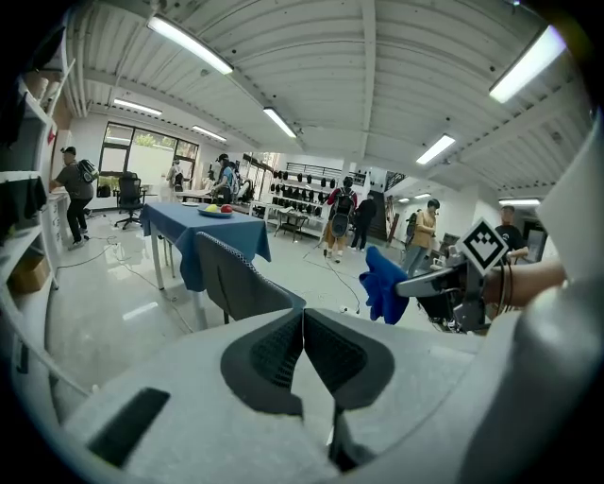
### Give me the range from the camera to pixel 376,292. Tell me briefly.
The depth of pixel 376,292 is 0.230 metres.

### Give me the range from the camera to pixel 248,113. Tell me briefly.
The depth of pixel 248,113 is 2.749 metres.

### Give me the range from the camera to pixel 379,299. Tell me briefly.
The depth of pixel 379,299 is 0.223 metres.

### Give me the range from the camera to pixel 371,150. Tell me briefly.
The depth of pixel 371,150 is 3.330 metres.

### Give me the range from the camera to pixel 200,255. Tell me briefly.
The depth of pixel 200,255 is 0.481 metres.

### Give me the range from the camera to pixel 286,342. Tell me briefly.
The depth of pixel 286,342 is 0.081 metres.

